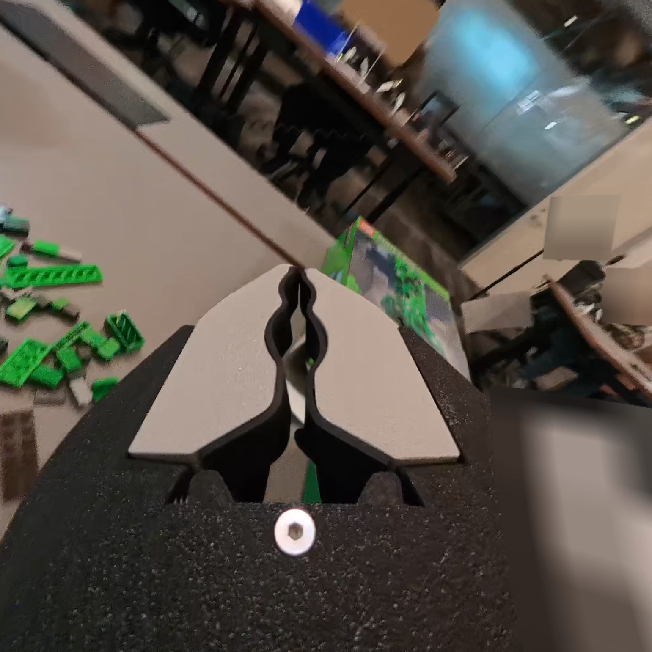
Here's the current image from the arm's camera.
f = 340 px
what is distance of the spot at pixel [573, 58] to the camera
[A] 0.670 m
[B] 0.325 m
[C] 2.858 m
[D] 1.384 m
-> [C]
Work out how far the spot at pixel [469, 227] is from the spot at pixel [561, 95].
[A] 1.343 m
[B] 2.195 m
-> [A]
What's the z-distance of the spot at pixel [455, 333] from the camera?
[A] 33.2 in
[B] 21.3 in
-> [B]
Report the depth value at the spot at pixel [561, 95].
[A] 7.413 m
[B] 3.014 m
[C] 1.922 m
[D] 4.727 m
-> [B]
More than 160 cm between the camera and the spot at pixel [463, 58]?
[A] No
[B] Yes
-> [B]
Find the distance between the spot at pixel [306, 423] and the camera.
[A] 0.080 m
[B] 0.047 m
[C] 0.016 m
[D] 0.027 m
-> [A]
